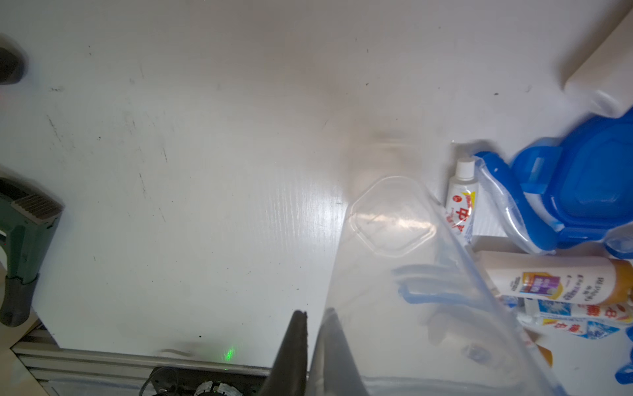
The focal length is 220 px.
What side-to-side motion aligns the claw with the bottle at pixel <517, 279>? right: 6.7 in
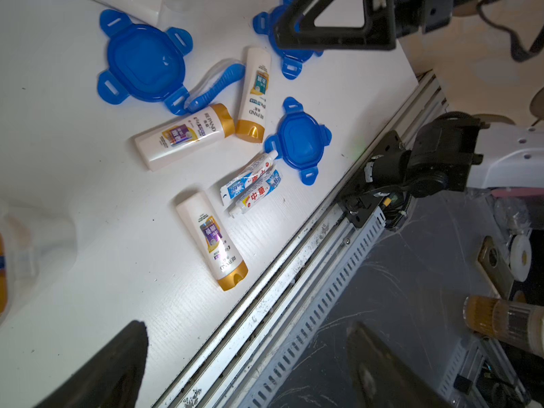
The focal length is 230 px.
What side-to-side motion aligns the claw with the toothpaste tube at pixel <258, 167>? right: 0.6 in
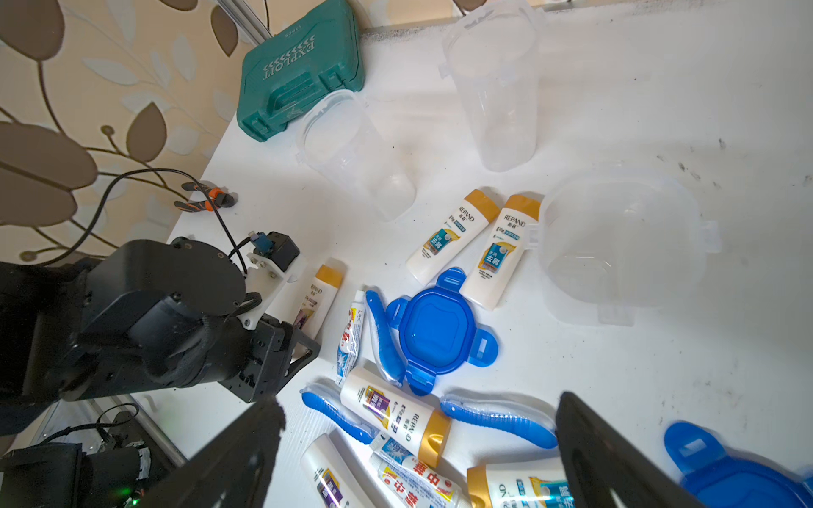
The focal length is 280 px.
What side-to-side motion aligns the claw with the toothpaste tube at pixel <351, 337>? left: 3.0 in
